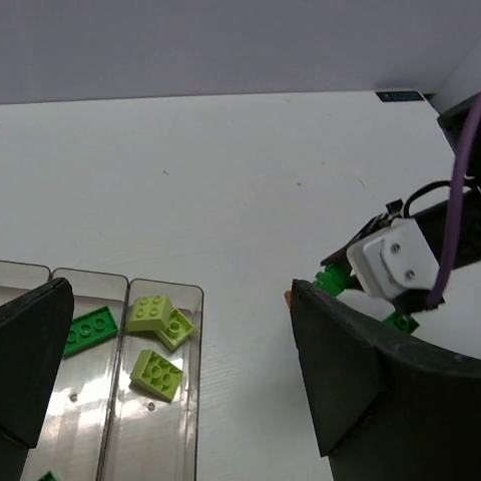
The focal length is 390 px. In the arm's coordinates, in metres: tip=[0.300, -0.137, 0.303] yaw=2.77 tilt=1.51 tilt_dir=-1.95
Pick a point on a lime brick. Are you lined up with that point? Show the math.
Lime brick: pixel (151, 311)
Where the gripper would land if lowered straight down: (133, 432)
Offset right in the image ≈ 0.006 m
Offset up in the image ≈ 0.111 m
Image right, in the arm's axes = (cos(yaw), sin(yaw)) = (cos(2.77), sin(2.77)) = (-0.932, 0.363)
Image up, in the arm's axes = (-sin(yaw), cos(yaw)) = (-0.363, -0.932)
Move = offset right · image right + offset up · image up = 0.006 · (-0.932, 0.363) + 0.111 · (-0.363, -0.932) = (-0.046, -0.101) m
Target = tip + move = (0.300, -0.137) + (-0.046, -0.101) = (0.254, -0.238) m
Distance to move = √((-0.046)² + (-0.101)²) = 0.111 m
Lined up (within 0.02 m)? 0.111 ≥ 0.02, so no
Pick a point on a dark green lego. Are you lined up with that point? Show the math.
Dark green lego: pixel (332, 280)
Where the gripper would land if lowered straight down: (133, 432)
Offset right in the image ≈ 0.188 m
Offset up in the image ≈ 0.139 m
Image right, in the arm's axes = (cos(yaw), sin(yaw)) = (cos(2.77), sin(2.77)) = (-0.932, 0.363)
Image up, in the arm's axes = (-sin(yaw), cos(yaw)) = (-0.363, -0.932)
Move = offset right · image right + offset up · image up = 0.188 · (-0.932, 0.363) + 0.139 · (-0.363, -0.932) = (-0.226, -0.061) m
Target = tip + move = (0.300, -0.137) + (-0.226, -0.061) = (0.074, -0.198) m
Distance to move = √((-0.226)² + (-0.061)²) = 0.234 m
Lined up (within 0.02 m)? 0.234 ≥ 0.02, so no
